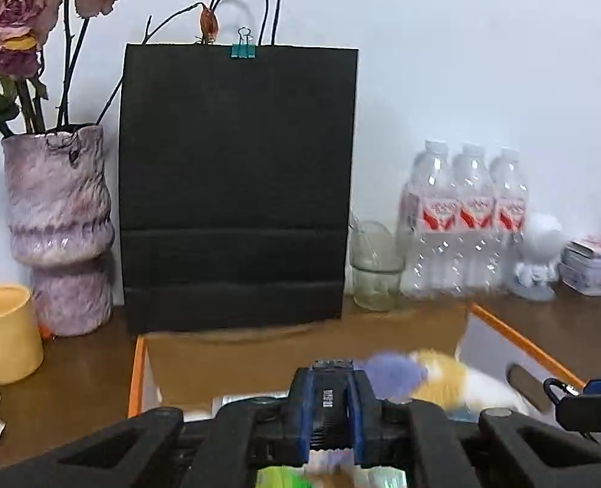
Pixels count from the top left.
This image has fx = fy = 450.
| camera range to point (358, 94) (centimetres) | 58.9 |
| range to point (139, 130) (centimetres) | 44.7 |
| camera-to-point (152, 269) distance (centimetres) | 48.5 |
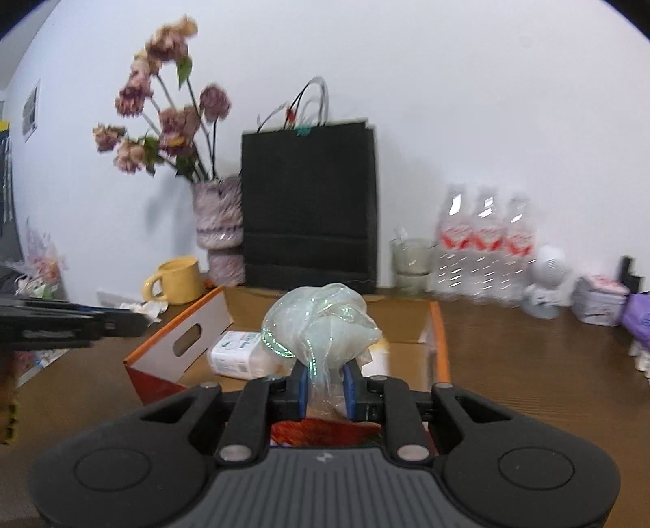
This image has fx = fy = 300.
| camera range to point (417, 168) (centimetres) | 53.4 |
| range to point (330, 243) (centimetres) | 53.1 |
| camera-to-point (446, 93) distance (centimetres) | 45.0 |
